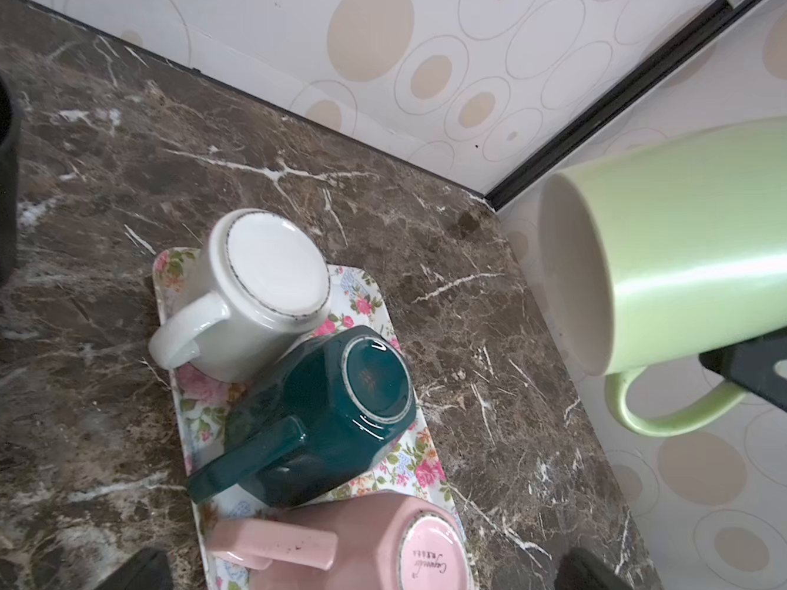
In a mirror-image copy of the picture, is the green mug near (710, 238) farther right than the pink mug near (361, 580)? no
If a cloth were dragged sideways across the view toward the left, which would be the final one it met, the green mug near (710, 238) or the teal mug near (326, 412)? the teal mug
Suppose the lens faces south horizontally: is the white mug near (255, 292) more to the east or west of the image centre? east
